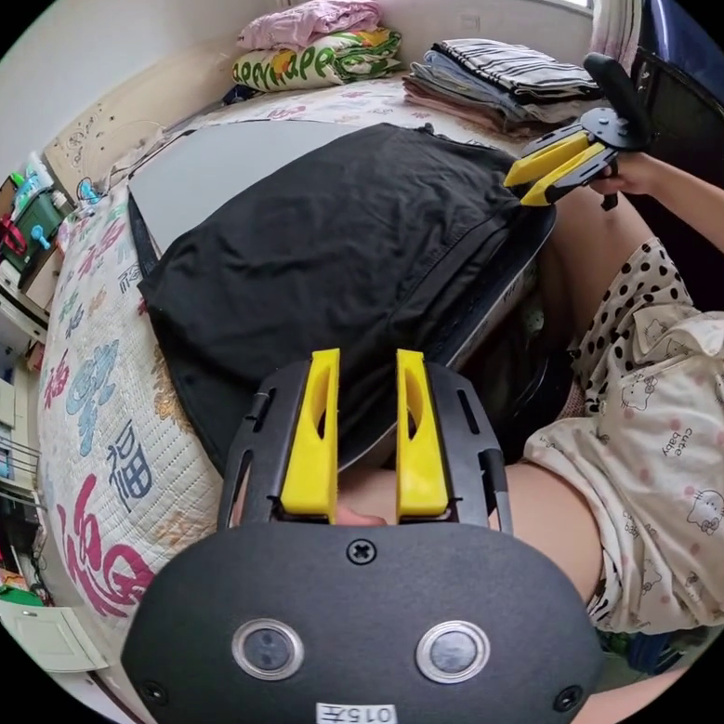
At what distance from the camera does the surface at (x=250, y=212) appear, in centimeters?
35 centimeters
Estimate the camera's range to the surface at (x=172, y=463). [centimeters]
23 centimeters
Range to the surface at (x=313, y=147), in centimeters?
43 centimeters
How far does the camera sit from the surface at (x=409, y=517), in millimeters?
62 millimeters
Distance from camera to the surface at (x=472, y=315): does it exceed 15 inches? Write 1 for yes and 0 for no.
0
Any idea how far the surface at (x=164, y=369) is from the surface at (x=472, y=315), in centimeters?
37 centimeters
